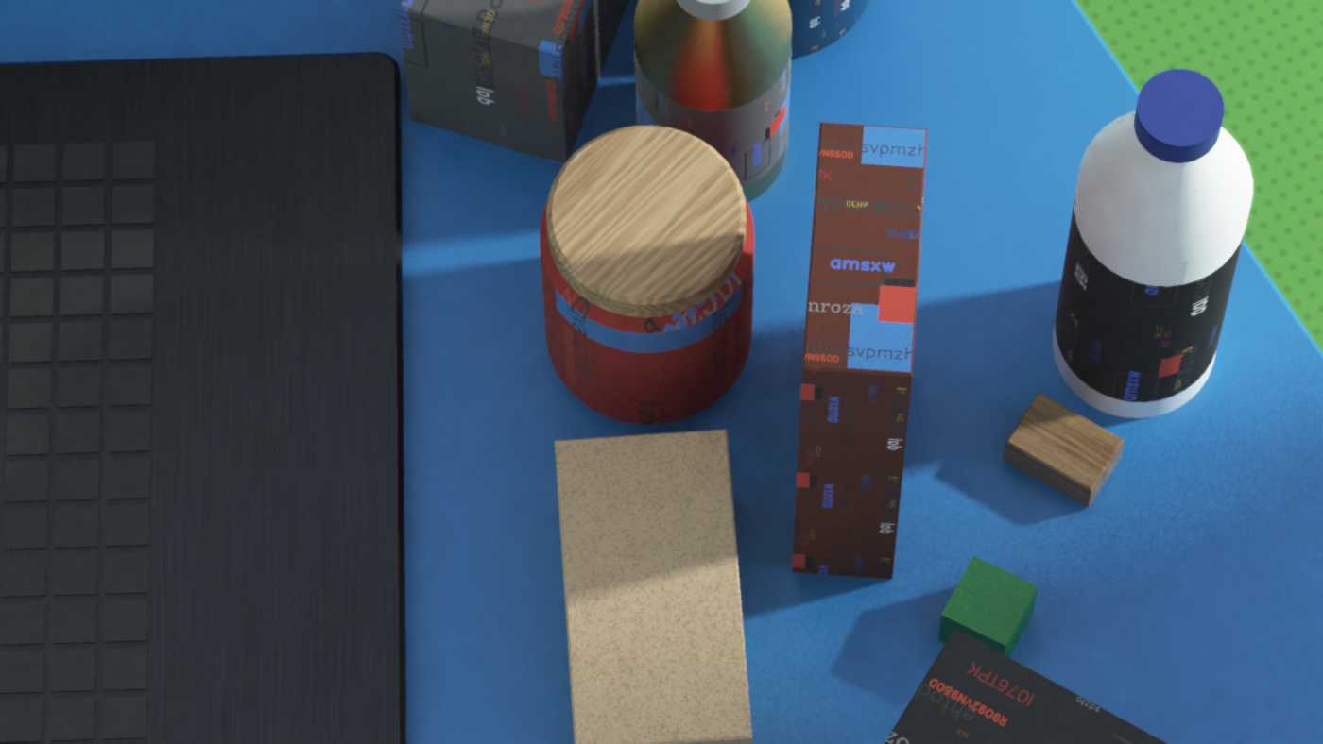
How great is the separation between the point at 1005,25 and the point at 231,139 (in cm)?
30.6

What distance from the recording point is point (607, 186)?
1.761m

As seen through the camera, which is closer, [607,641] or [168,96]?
[607,641]

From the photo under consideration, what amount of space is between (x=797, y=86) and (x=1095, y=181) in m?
0.212

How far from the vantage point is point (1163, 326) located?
1.765 metres

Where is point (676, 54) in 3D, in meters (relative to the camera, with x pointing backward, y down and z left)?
(-1.783, -0.116, -0.005)

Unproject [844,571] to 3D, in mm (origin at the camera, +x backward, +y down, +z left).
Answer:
(-1811, 74, -68)

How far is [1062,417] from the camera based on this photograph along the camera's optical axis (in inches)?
71.73

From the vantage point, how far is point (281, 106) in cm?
188.4

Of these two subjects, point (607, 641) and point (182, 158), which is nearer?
point (607, 641)

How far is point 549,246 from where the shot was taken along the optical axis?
69.69 inches

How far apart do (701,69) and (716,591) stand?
0.193 m

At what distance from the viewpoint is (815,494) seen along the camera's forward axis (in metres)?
1.745

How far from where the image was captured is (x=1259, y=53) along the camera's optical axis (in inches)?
111.80

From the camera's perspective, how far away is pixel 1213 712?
5.882 ft

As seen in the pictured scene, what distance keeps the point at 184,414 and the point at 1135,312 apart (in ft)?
1.180
